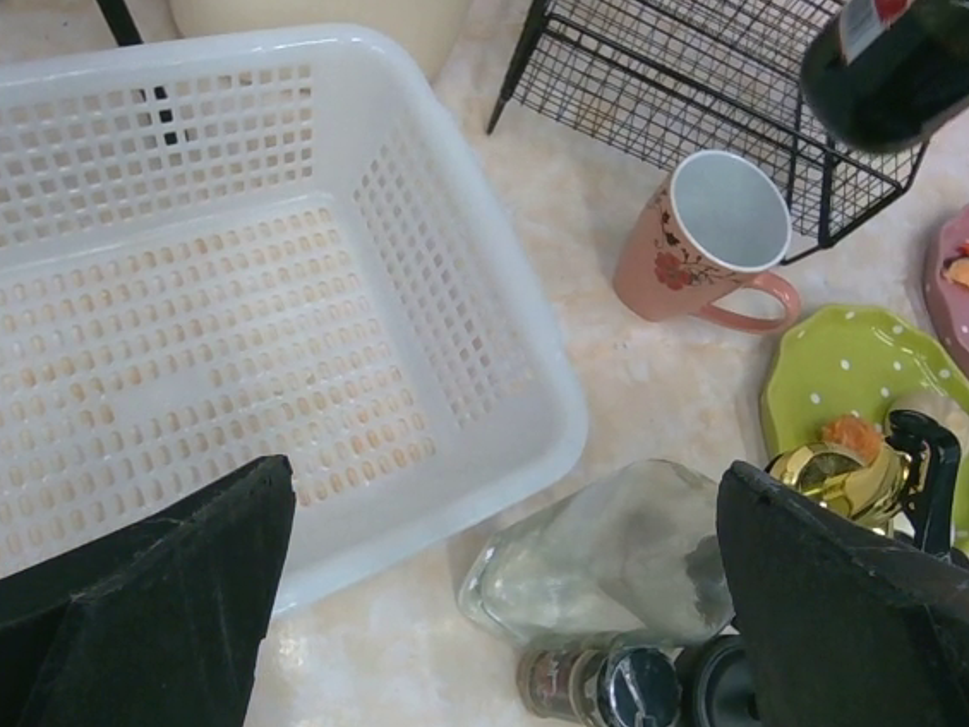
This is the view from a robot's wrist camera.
Query: Measuring the gap starting at the gripper and ending at the mug, which direction would the ruler point, from the camera's view, right or left?
Result: right
Query: If the robot turned its wrist camera as little as possible so that the mug just slipped out of view, would it turn right or left?
Result: left
